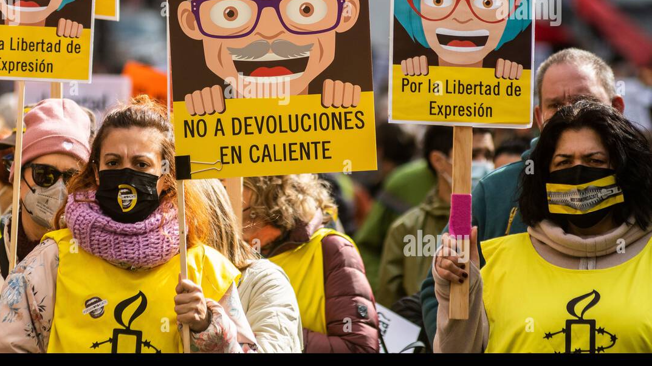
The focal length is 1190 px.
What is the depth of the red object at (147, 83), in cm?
717.6
